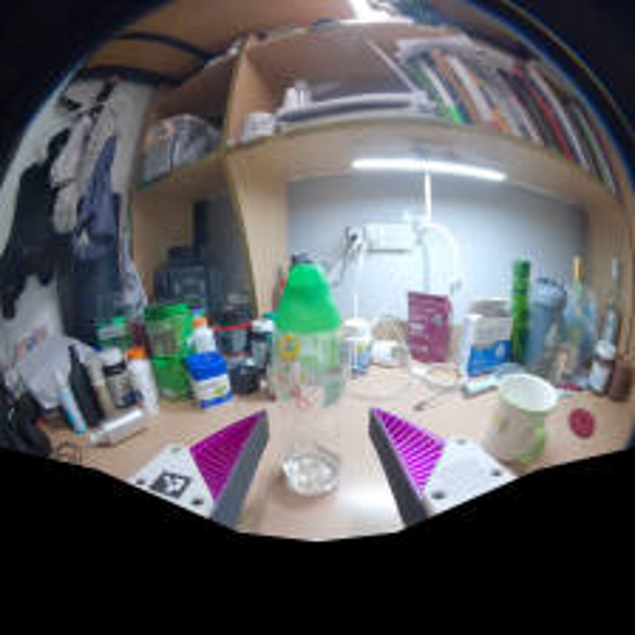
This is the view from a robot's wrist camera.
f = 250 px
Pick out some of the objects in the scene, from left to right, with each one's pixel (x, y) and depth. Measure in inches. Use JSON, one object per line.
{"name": "white bottle with orange cap", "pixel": [143, 381], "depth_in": 12.6}
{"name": "green plastic jar", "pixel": [168, 333], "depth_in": 13.8}
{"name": "green plastic jar", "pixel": [171, 375], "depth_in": 14.5}
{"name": "white bottle with orange cap", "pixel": [205, 341], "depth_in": 17.7}
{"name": "white mug", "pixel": [256, 126], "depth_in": 13.0}
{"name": "clear bottle with green cap", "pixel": [307, 352], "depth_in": 7.3}
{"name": "blue and white box", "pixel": [489, 324], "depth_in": 16.1}

